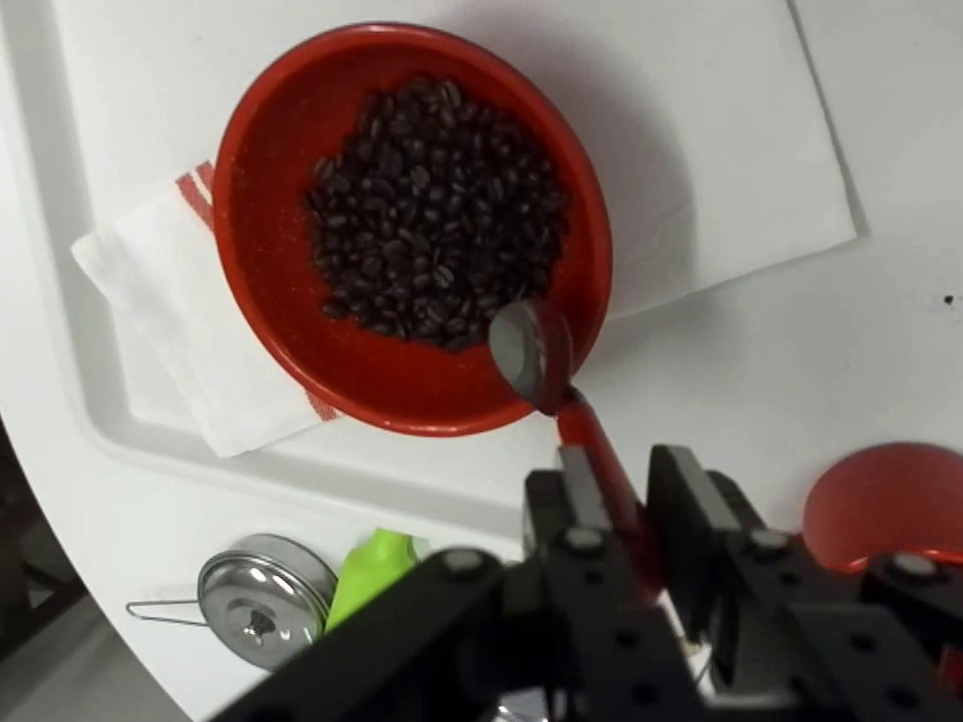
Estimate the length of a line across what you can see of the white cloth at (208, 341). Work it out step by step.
True size ≈ 13.6 cm
Edges: (140, 206), (261, 446)
Apparent size = √((261 − 140)² + (446 − 206)²) = 269 px
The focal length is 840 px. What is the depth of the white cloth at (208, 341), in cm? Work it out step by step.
Depth = focal length × true size / apparent size = 840 × 13.6 / 269 = 42.5 cm
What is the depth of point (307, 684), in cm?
9.7
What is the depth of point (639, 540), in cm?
15.7
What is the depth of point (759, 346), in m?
0.351
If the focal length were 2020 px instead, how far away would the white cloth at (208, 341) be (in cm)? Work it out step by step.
Depth = focal length × true size / apparent size = 2020 × 13.6 / 269 = 102.1 cm
